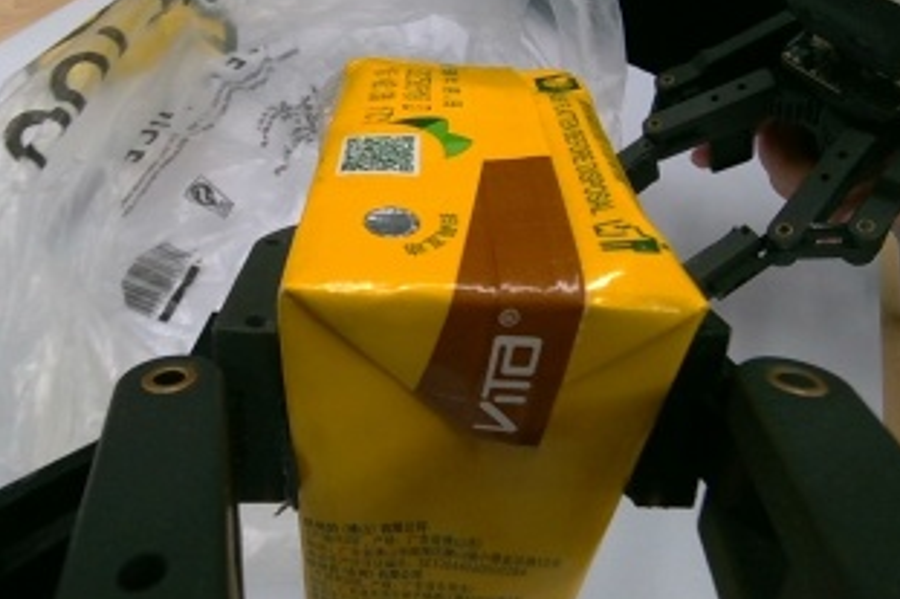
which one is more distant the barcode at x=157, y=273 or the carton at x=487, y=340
The barcode
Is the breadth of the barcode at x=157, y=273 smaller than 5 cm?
Yes
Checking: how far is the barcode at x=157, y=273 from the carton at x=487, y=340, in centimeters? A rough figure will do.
24 cm
